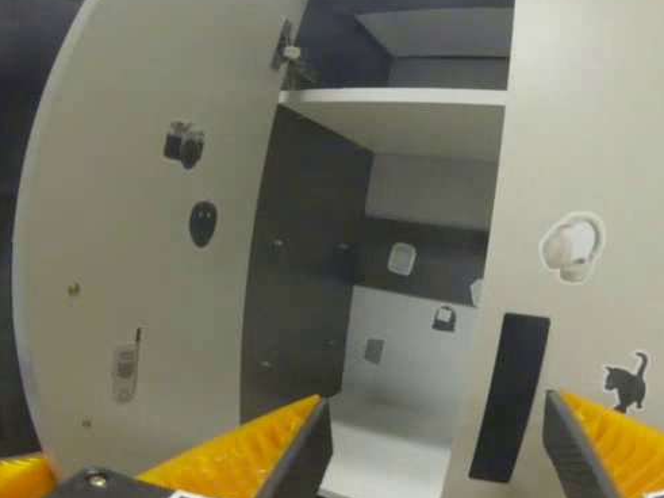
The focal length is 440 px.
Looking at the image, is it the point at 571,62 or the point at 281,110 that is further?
the point at 281,110

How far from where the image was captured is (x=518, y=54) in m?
0.286

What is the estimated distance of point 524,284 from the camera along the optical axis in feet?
0.938

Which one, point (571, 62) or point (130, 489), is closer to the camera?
point (130, 489)

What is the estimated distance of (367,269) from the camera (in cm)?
69.3

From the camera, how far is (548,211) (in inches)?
10.89

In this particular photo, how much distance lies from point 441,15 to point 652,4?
0.860 ft

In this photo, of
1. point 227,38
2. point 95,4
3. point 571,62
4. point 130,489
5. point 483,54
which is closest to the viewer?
point 130,489

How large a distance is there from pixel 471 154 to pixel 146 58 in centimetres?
42.9

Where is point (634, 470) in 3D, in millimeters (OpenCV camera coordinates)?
(72, 68, 77)

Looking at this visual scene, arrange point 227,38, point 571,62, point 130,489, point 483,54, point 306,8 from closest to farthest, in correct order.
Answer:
point 130,489 → point 571,62 → point 227,38 → point 306,8 → point 483,54

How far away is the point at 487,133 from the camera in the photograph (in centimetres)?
40.1

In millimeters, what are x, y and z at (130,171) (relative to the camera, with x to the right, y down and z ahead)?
(-147, -58, 284)

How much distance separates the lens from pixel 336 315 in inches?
25.58

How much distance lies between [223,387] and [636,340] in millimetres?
376

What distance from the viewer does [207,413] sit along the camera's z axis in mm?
395

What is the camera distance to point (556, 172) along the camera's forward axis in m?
0.273

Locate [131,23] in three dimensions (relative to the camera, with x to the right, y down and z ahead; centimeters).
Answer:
(-15.1, -16.9, 24.4)

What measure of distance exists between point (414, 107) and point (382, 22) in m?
0.238

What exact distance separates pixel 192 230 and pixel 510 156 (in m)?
0.263

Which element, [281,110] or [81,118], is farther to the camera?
[281,110]

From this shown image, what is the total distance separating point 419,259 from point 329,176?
0.216 m

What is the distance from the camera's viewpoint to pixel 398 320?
68.2cm
